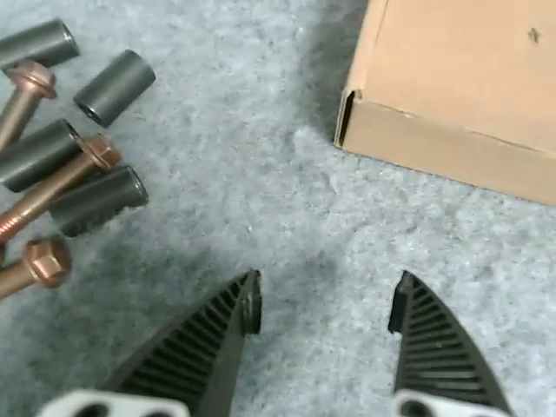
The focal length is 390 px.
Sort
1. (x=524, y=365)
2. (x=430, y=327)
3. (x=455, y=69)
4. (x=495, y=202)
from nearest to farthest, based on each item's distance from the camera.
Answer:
(x=430, y=327) < (x=524, y=365) < (x=495, y=202) < (x=455, y=69)

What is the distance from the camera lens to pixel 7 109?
171 mm

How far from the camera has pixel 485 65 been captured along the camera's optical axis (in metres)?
0.189

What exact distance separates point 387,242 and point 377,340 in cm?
3.8

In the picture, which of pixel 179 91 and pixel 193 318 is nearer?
pixel 193 318

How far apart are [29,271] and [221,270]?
6.9 centimetres

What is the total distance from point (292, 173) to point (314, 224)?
25 mm

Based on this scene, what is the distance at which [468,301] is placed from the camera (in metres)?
0.150

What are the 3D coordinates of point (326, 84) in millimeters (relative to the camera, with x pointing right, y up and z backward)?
(18, 59, -186)

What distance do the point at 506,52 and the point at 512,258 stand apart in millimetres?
105

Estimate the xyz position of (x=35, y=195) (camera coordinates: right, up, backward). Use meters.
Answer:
(-0.100, 0.005, -0.156)

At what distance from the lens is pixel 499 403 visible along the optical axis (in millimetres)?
74

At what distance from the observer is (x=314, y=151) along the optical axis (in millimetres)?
173

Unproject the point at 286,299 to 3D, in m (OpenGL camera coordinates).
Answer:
(-0.001, -0.035, -0.150)

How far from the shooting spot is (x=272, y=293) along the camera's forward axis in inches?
5.94

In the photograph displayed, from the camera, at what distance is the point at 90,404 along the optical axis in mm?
69

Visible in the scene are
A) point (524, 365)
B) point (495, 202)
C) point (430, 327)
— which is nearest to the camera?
point (430, 327)

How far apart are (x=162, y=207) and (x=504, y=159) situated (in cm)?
13.4

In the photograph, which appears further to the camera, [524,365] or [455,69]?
[455,69]

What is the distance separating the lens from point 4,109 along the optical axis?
0.171 metres

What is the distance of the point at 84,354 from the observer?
0.143m

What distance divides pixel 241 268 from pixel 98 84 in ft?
0.328

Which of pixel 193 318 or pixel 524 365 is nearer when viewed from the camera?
pixel 193 318
